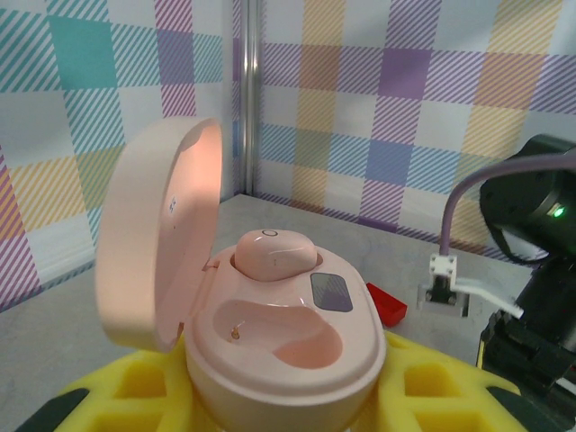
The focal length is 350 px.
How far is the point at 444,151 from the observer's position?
2.259 feet

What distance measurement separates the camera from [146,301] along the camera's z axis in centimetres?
6.2

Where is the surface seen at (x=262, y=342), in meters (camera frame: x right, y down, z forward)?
(-0.004, 0.027, 0.076)

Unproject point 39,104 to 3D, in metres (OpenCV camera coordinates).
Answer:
(-0.311, -0.143, 0.446)

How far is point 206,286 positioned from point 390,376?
4.6cm

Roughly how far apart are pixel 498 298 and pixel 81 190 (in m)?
0.54

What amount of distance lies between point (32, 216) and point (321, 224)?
1.608 ft

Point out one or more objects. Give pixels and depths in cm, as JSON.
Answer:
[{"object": "pink charging case", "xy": [288, 346], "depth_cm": 7.5}, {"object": "lid", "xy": [153, 234], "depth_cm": 6.2}]

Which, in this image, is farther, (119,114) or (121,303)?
(119,114)

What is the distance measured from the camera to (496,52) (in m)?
0.60

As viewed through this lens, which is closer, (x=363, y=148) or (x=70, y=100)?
(x=70, y=100)

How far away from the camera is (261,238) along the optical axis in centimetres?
9.3

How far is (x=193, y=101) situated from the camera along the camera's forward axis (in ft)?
2.27

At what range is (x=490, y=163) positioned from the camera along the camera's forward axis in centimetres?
65.7

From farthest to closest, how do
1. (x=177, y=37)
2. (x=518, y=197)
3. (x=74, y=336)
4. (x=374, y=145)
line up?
1. (x=374, y=145)
2. (x=177, y=37)
3. (x=74, y=336)
4. (x=518, y=197)

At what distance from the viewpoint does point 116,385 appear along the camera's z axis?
0.221 ft

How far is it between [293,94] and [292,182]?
207 mm

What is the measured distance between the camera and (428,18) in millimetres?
628
